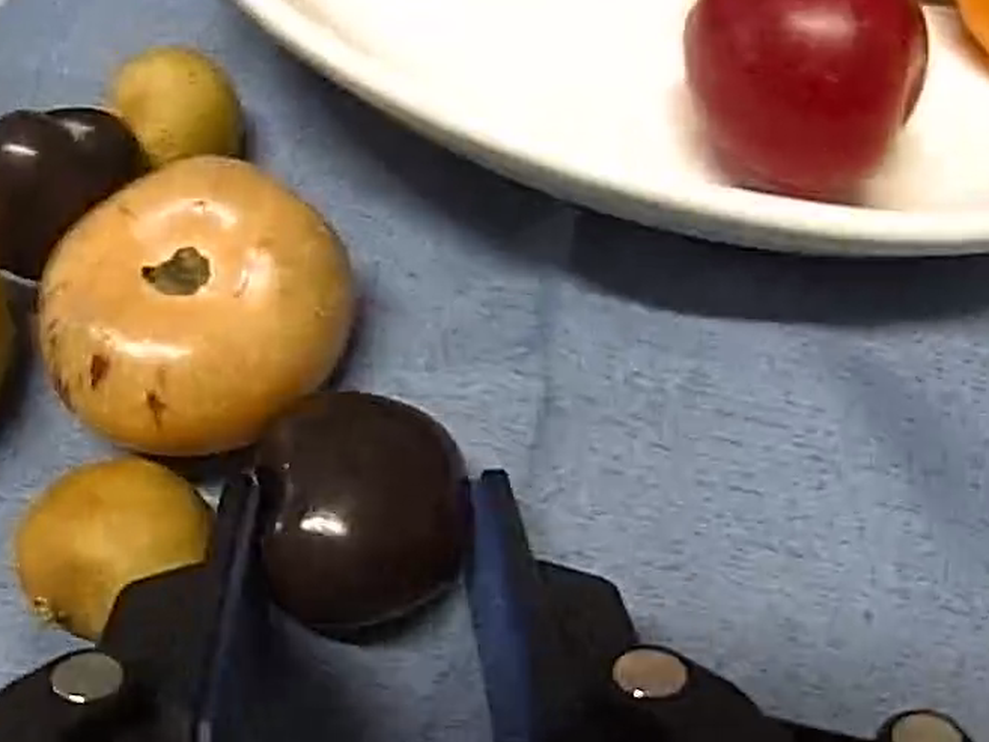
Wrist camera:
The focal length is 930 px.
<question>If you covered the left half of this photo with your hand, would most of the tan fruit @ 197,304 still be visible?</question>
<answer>no</answer>
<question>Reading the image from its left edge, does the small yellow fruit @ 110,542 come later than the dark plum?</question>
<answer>no</answer>
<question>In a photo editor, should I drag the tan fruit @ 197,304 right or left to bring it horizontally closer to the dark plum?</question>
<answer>right</answer>
